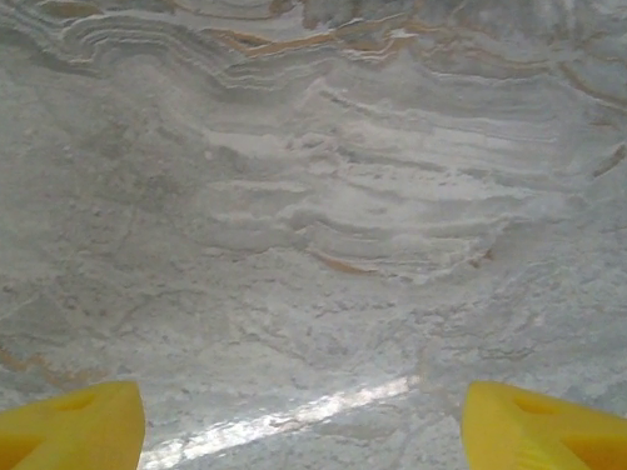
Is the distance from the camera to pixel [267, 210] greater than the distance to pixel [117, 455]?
Yes
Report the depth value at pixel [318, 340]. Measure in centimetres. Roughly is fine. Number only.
17
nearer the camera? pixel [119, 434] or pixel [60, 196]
pixel [119, 434]
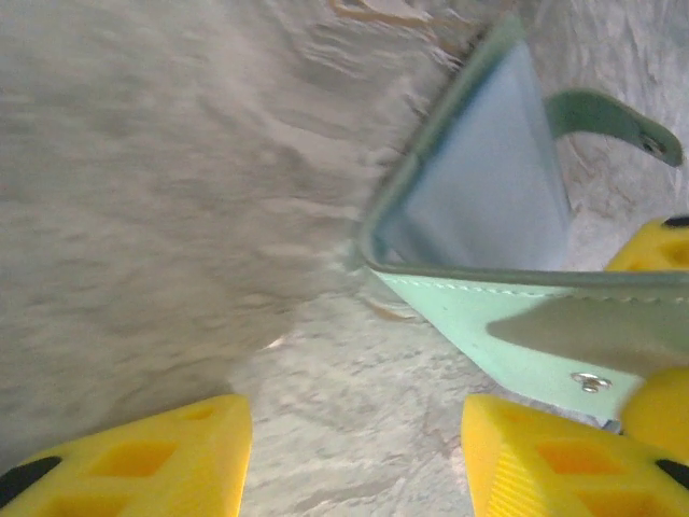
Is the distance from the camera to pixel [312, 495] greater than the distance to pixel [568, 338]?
Yes
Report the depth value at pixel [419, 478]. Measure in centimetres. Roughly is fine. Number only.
16
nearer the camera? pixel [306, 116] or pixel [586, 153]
pixel [306, 116]
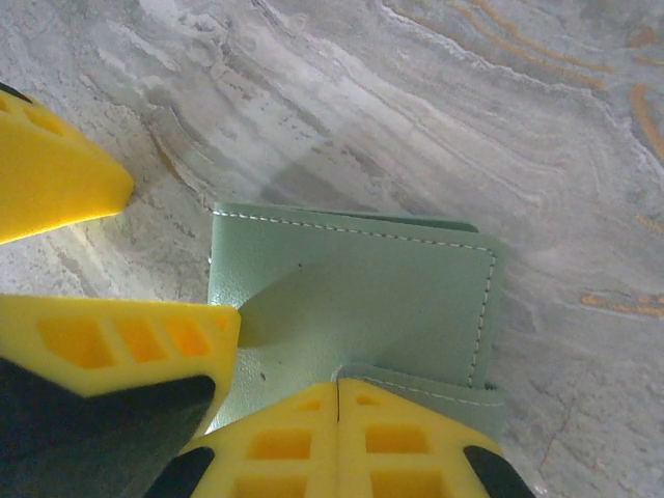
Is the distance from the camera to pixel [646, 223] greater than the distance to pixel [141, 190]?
No
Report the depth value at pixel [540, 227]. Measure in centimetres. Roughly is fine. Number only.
10
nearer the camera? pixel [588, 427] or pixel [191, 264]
pixel [588, 427]
